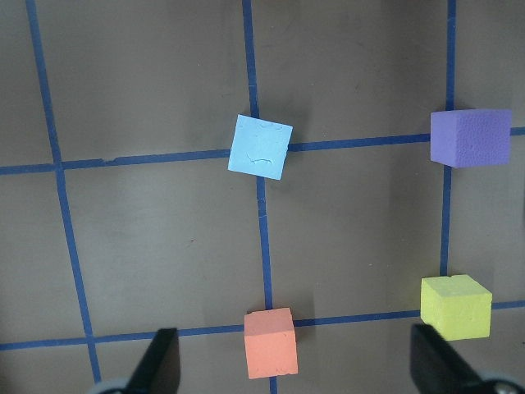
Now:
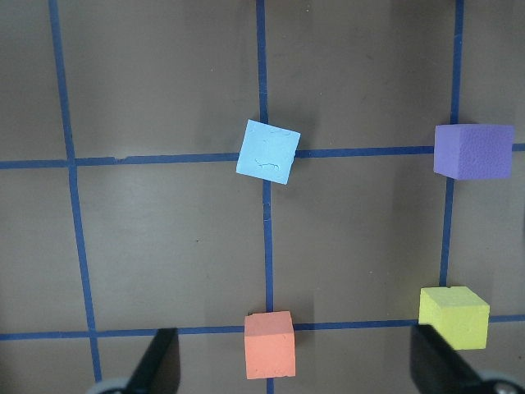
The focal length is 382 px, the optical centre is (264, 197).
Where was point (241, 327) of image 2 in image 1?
[241, 326]
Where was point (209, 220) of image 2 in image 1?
[203, 219]
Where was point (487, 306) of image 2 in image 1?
[489, 294]
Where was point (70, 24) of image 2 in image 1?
[49, 22]
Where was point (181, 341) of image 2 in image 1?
[181, 343]
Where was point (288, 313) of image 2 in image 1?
[288, 310]
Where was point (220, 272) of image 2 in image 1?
[217, 272]
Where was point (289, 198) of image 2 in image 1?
[284, 193]
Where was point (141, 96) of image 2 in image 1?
[126, 94]
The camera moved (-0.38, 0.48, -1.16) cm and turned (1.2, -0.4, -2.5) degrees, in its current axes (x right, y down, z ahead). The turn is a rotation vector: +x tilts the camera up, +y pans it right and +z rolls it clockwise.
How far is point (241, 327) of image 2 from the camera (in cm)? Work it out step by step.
In image 1: (241, 326)
Lens distortion: small
Without the rotation = (241, 326) rotated by (-1.2, 0.4, 2.5) degrees = (238, 334)
Disparity in y = 334 - 327 = 7 px, too small to triangulate
Estimated depth ≈ 52.2 cm
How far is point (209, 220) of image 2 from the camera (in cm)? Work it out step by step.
In image 1: (203, 219)
Lens distortion: small
Without the rotation = (203, 219) rotated by (-1.2, 0.4, 2.5) degrees = (205, 224)
Disparity in x = 205 - 209 = -4 px, too small to triangulate
Estimated depth ≈ 49.1 cm
